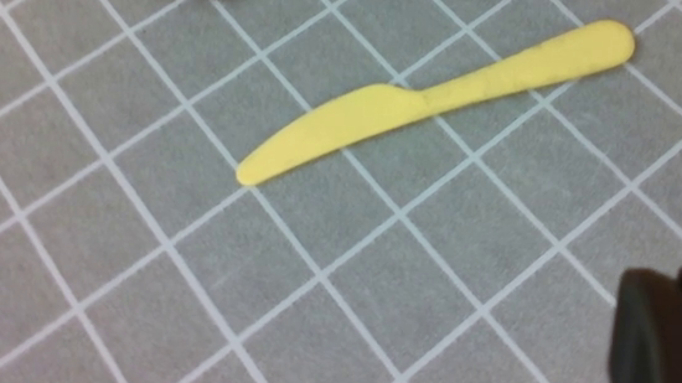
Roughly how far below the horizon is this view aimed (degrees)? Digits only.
69
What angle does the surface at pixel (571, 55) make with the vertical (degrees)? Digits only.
86
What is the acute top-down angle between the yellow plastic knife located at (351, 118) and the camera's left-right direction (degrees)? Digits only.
17
